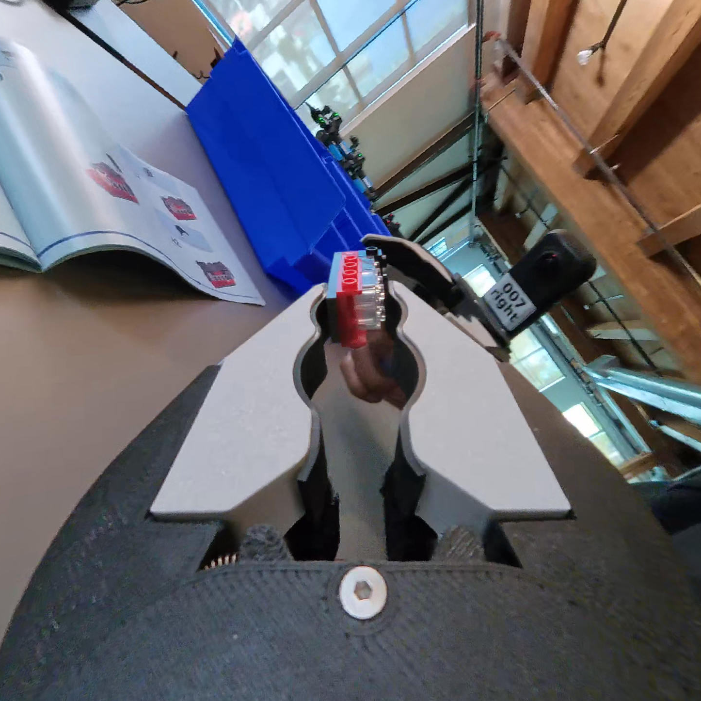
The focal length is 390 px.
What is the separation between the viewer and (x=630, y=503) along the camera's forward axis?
0.212ft

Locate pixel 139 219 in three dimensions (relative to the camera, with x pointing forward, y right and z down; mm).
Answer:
(199, -107, -67)

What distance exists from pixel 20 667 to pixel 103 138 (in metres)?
0.25

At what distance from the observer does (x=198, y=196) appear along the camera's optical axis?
1.122 ft

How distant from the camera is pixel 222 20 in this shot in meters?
2.62

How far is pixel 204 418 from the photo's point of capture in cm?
8.2

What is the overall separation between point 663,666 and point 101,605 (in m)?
0.07

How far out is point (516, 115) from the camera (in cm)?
469.8

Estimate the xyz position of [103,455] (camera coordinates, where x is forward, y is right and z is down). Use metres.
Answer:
(0.140, -0.085, 0.036)

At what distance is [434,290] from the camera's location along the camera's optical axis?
27.7 cm

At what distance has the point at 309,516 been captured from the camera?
0.669ft

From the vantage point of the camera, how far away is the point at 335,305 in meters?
0.12

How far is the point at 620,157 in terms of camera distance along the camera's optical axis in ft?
13.48

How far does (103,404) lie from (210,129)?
392 mm

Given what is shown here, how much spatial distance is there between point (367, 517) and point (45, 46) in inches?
15.57

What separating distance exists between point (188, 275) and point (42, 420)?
13.0 centimetres

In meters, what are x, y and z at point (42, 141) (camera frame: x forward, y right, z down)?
(0.173, -0.136, -0.094)

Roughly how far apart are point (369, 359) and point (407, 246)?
93mm
